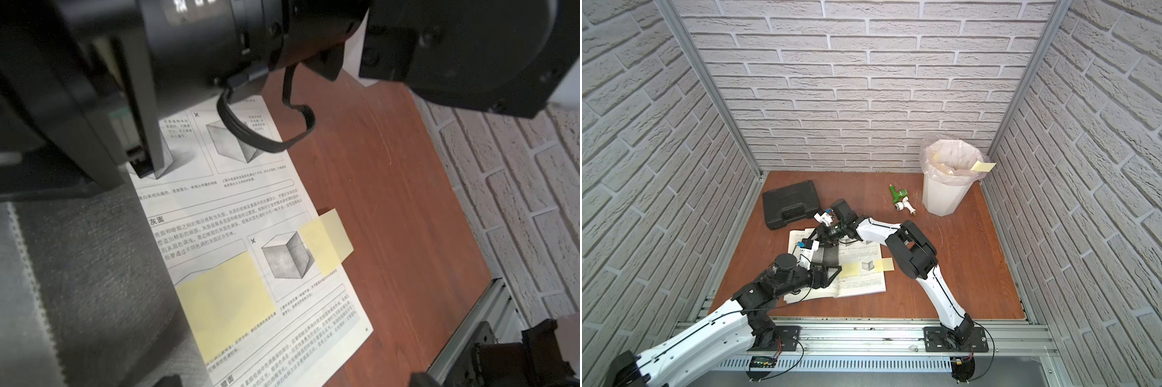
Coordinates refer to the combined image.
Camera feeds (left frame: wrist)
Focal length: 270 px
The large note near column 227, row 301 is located 11.9cm from the end effector's fingertips.
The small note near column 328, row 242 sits 19.5cm from the gripper's fingertips.
